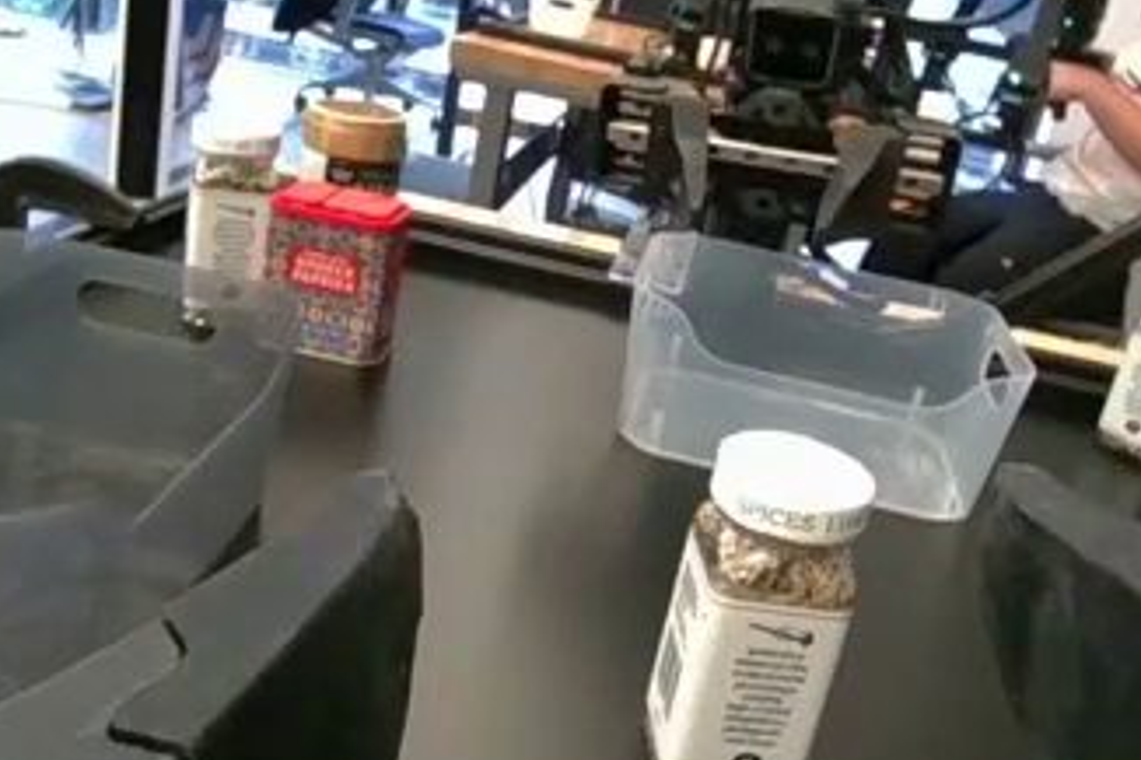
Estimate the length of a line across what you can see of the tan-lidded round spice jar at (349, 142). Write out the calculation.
Physical size: about 5.3 cm
Endpoints: (306, 134), (402, 152)
Size in the image = sqrt((402 - 306)^2 + (152 - 134)^2) = 98 px
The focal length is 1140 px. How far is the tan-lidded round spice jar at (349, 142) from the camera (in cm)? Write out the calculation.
Depth = focal length * physical size / size in the image = 1140 * 5.3 / 98 = 61.7 cm
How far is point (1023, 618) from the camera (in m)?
0.095
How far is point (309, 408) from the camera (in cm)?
45.9
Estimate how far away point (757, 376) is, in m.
0.485
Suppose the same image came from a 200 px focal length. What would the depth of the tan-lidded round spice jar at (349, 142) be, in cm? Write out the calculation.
Depth = focal length * physical size / size in the image = 200 * 5.3 / 98 = 10.8 cm
